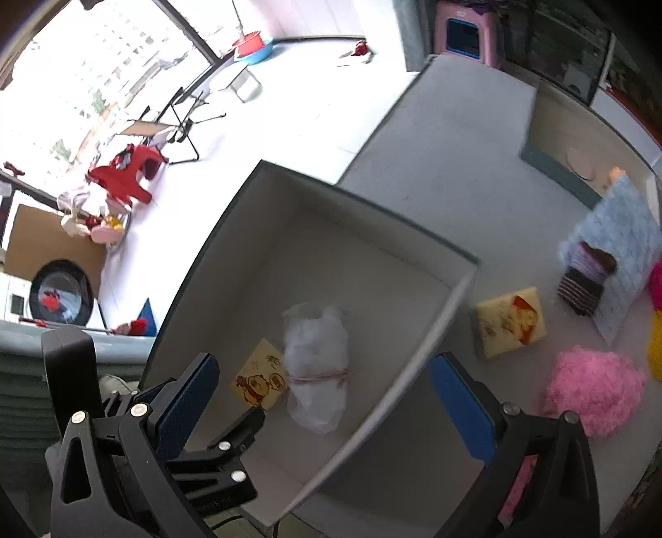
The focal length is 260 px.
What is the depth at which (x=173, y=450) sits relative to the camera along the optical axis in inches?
2.39

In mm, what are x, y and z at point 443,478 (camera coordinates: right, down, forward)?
(114, 190, 172)

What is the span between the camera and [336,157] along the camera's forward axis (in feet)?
3.016

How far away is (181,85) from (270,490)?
9.232 feet

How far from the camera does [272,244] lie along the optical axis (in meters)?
0.275

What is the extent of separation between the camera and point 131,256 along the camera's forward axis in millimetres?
1291

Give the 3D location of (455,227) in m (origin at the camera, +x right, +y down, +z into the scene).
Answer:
(0.128, -0.053, 0.224)

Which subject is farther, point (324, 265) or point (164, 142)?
point (164, 142)

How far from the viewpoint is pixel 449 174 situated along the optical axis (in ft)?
0.777

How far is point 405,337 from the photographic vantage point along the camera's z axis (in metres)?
0.214

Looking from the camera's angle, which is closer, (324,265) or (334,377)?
(334,377)

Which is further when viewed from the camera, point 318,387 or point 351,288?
point 351,288

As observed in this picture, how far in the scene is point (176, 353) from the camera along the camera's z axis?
0.227 meters

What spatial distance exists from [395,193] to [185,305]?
237 mm

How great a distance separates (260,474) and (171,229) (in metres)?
1.325

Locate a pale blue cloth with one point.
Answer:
(625, 248)

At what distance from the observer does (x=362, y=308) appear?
0.232 metres

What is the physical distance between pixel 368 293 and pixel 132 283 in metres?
1.566
